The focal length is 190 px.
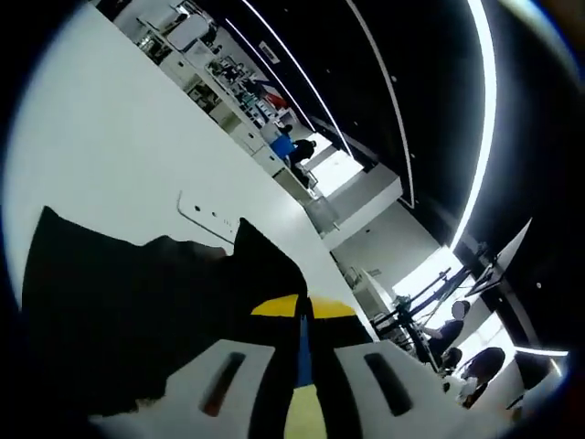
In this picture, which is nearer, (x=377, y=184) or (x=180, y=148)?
(x=180, y=148)

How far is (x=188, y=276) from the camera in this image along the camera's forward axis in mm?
154

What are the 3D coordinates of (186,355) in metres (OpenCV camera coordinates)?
(-0.087, 0.107, 0.098)

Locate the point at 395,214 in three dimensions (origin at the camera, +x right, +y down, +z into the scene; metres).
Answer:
(2.469, -0.026, 4.657)

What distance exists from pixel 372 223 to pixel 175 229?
5.047m

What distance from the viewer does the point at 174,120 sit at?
336 mm

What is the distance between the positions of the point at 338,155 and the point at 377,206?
233.6cm

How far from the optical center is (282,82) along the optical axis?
479.3 cm

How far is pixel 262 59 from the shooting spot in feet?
13.329

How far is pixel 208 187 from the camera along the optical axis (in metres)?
0.318

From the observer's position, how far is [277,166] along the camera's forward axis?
227.7cm

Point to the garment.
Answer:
[137, 302]

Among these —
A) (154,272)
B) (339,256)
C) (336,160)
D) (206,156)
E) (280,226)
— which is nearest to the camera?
(154,272)

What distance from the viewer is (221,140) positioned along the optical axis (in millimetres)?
589

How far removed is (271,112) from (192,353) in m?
6.365

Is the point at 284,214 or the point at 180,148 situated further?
the point at 284,214

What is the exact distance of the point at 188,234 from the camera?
0.204 m

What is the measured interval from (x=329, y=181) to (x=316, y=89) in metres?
2.581
